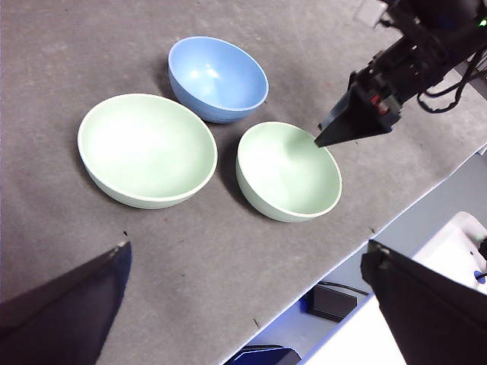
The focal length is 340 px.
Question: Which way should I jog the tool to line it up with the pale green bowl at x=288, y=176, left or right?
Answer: Right.

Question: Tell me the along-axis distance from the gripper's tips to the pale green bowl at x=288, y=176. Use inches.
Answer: 13.2 inches.

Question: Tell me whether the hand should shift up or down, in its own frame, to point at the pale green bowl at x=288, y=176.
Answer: Down.

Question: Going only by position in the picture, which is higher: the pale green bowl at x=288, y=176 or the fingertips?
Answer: The pale green bowl at x=288, y=176.

